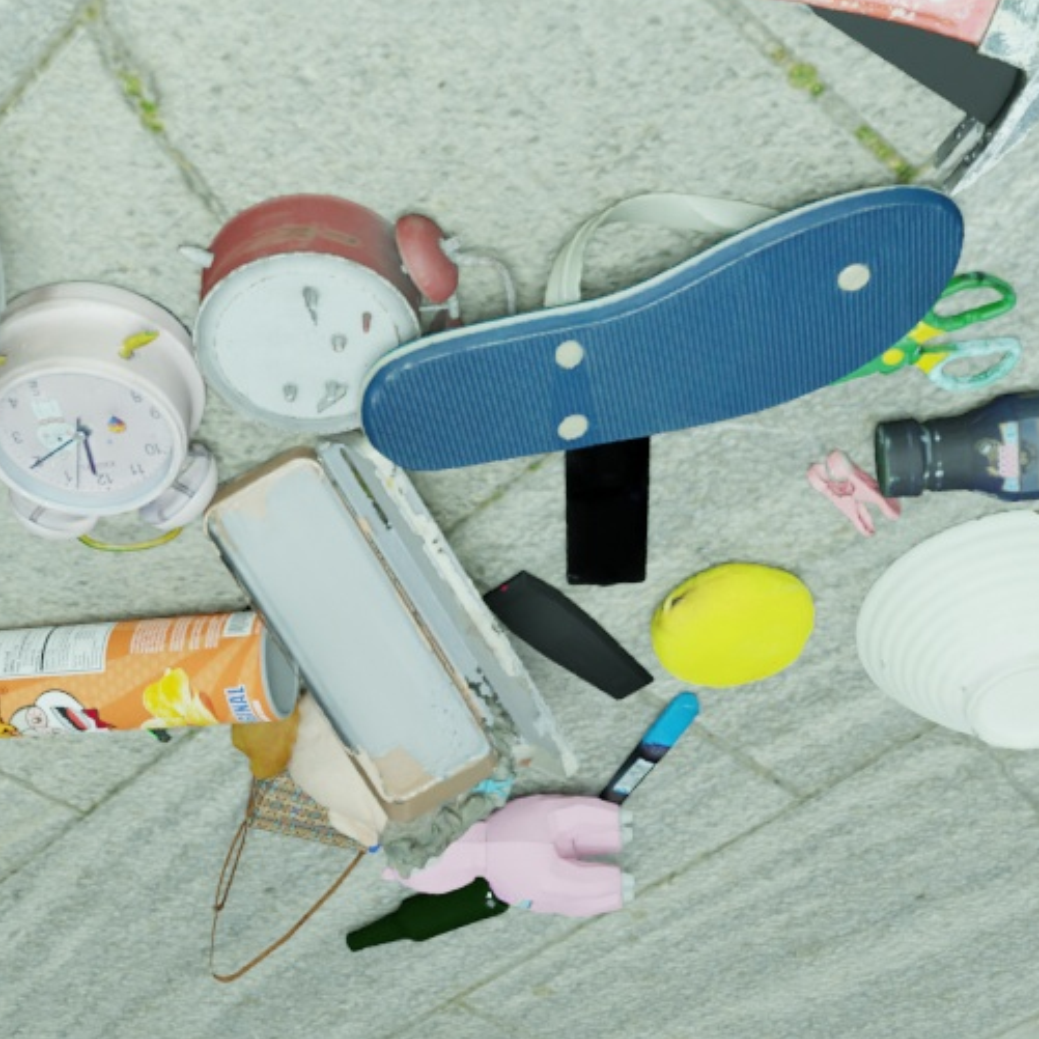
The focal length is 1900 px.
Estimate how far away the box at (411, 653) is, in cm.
100.5
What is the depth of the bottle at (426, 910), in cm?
130.8
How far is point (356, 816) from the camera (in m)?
1.092
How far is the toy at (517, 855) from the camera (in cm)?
120.0
